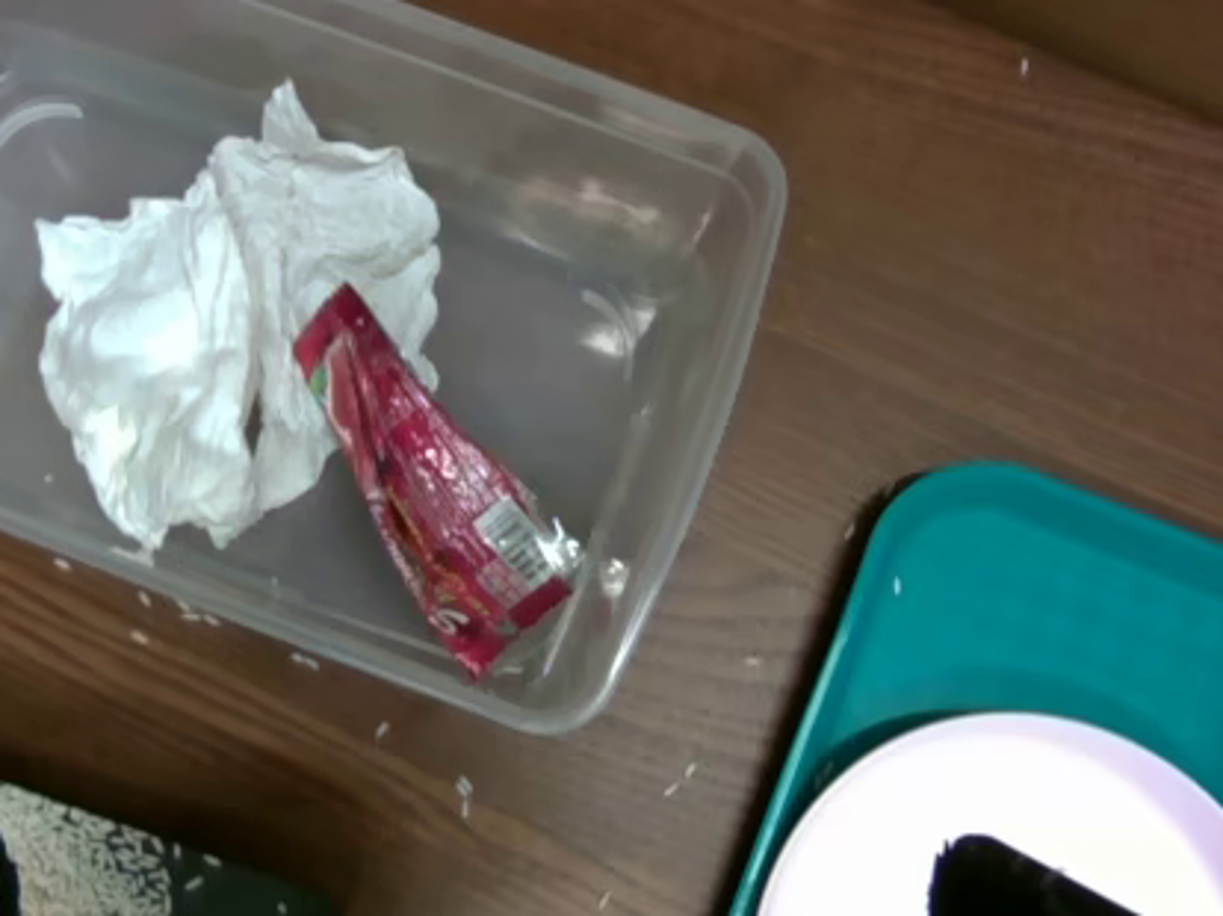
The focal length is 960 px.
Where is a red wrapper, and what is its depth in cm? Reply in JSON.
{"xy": [482, 559], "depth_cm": 34.4}
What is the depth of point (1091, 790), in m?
0.342
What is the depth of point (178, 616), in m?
0.361
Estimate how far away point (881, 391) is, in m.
0.379
